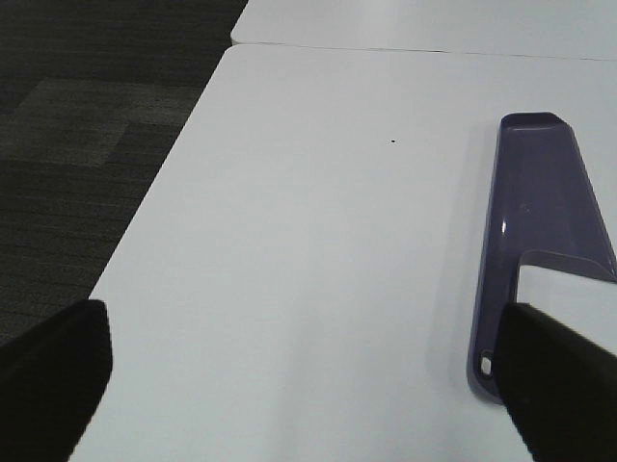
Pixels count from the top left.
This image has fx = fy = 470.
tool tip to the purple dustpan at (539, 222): 40 cm
